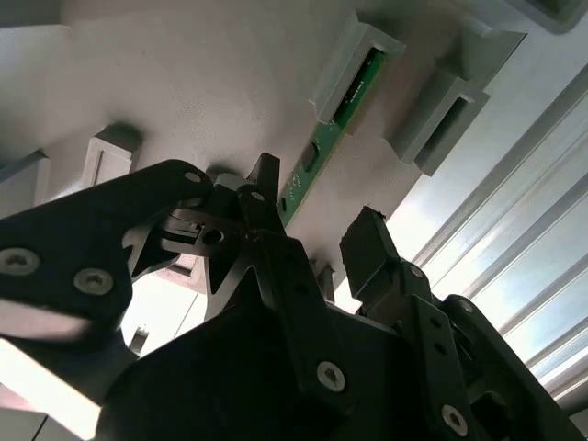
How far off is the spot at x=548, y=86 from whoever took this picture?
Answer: About 15.2 centimeters.
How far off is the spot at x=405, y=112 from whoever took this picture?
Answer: About 15.1 centimeters.
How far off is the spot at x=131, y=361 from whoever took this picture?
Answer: About 6.6 centimeters.
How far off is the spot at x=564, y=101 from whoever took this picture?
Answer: About 15.5 centimeters.
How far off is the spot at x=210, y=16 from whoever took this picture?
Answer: About 13.5 centimeters.
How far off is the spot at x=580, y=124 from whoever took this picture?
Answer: About 15.9 centimeters.
